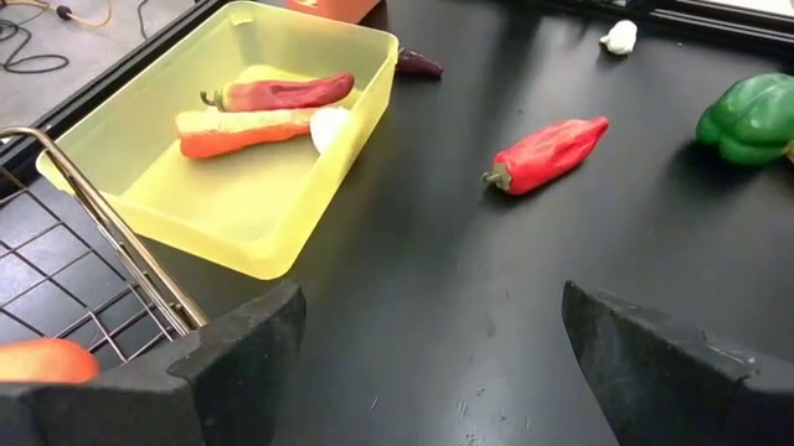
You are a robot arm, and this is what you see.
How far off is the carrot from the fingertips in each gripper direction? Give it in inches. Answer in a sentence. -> To bring the fingertips to the carrot, the gripper must move 6.0 inches left, 0.6 inches up and 10.6 inches forward.
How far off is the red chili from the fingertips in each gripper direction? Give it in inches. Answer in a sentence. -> To bring the fingertips to the red chili, the gripper must move 5.0 inches left, 1.8 inches up and 12.0 inches forward.
